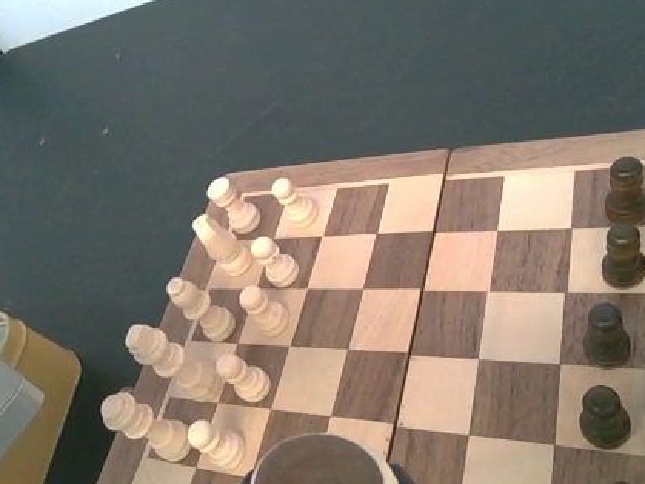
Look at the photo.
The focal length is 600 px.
Judge whether point (642, 182) lies more than 450 millimeters away from the camera. (Y/N)
Answer:
N
Find the depth of point (68, 395).
Answer:
about 346 millimeters
From the camera, how far is point (180, 446)?
Answer:
about 260 millimeters
Going by depth from the camera, is point (265, 483) the nearer one relative to point (211, 483)? (Y/N)
Answer:
Y
Depth to point (33, 403), please.
Answer:
about 171 millimeters
What depth would a depth sensor at the camera report for point (62, 136)?
Answer:
about 548 millimeters
